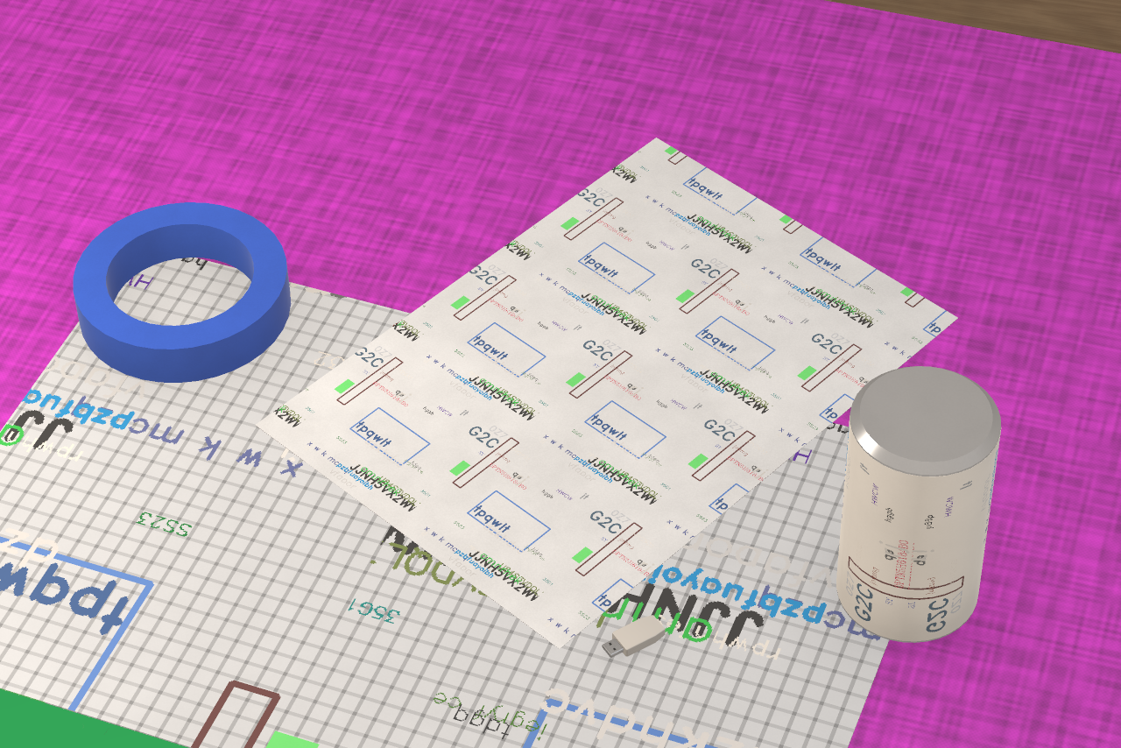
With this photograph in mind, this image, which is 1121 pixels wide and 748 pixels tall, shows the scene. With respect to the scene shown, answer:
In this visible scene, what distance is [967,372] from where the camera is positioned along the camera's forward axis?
4.639ft

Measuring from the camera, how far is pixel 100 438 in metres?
1.392

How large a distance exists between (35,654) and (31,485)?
0.351 ft

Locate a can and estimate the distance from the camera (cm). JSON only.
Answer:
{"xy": [916, 502], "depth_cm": 121.8}

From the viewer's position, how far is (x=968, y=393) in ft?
4.046

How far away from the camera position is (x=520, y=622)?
4.279 feet

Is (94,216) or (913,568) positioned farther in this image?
(94,216)

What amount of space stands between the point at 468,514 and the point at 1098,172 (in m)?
0.415

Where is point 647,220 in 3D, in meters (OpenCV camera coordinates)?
(0.047, -0.082, 1.497)

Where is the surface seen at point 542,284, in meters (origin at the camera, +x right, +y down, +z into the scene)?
(-0.009, -0.047, 1.463)

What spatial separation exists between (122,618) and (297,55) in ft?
1.376

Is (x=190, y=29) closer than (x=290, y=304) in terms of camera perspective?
No

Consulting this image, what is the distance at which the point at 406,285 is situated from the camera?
1466 millimetres

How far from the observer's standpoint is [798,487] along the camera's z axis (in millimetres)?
1360

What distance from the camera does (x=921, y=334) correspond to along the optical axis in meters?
1.432

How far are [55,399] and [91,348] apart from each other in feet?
0.122

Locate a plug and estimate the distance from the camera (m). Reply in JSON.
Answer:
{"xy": [634, 637], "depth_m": 1.290}

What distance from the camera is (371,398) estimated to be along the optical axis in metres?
1.408
